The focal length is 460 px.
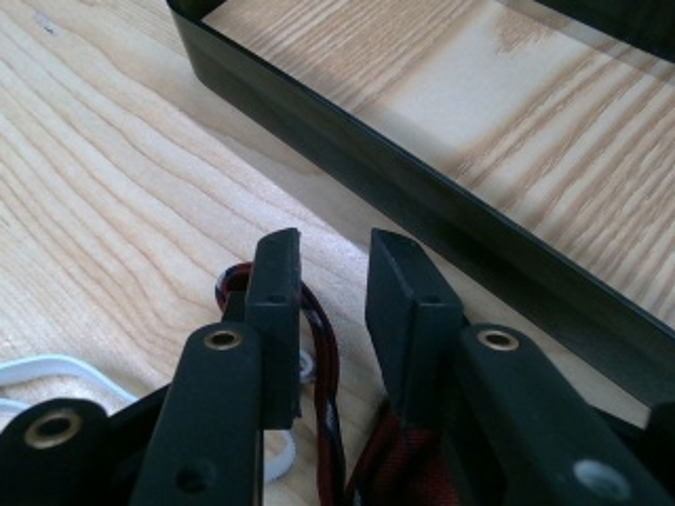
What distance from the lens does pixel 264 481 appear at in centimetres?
10.6

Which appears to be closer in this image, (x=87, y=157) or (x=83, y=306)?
(x=83, y=306)

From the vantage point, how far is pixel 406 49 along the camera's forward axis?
15.5 centimetres

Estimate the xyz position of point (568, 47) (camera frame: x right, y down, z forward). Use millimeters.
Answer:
(74, -67, 155)

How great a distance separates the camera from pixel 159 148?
149mm

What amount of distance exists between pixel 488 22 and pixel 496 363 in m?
0.136

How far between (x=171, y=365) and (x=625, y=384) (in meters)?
0.113

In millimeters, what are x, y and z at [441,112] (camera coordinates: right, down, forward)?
(32, -43, 144)

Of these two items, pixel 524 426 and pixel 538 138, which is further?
pixel 538 138

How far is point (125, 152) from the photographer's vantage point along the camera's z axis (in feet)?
0.487

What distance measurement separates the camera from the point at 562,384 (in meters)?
0.063

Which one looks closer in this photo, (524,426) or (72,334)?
(524,426)

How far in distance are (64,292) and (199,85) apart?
0.085 meters

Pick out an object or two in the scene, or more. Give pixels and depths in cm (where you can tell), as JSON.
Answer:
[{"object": "tray wall", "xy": [357, 159], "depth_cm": 12.6}, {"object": "white cords", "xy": [9, 372]}, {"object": "red-and-black cord", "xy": [321, 325]}]

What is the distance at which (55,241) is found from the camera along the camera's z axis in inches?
5.28

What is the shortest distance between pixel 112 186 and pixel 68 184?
1.5 centimetres

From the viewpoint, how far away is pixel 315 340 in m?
0.122

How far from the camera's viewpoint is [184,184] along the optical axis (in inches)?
5.63
